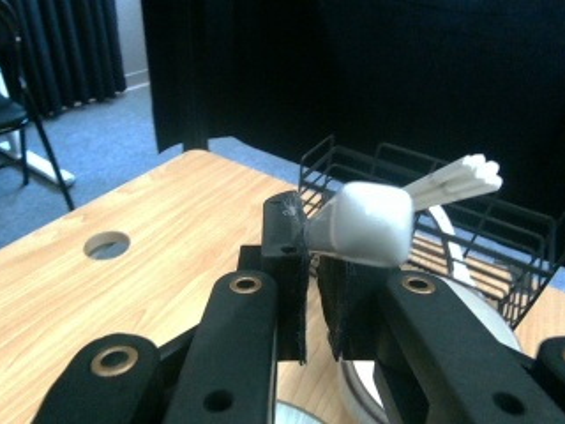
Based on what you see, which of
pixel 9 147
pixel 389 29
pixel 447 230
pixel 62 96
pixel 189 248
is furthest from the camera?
pixel 62 96

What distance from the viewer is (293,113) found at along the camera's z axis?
1.444 metres

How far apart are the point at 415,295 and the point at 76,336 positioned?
1.145ft

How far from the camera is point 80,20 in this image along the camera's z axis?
194.8 centimetres

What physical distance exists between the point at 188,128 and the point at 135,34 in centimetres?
123.9

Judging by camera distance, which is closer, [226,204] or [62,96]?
[226,204]

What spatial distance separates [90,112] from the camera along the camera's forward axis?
6.990 feet

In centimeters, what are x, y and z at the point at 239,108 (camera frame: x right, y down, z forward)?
(-17.9, -42.5, 157.2)

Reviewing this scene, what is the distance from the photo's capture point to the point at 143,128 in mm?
2033

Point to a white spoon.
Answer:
(364, 227)

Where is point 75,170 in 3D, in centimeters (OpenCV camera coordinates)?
(-90.8, -18.1, 164.4)

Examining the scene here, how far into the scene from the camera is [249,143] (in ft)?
5.356

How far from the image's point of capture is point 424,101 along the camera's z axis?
117.2 cm

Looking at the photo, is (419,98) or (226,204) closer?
(226,204)

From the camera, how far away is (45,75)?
188.7cm

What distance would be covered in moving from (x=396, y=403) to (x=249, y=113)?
1556 millimetres

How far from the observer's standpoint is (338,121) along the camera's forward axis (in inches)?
53.38

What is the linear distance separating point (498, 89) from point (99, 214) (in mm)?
1061
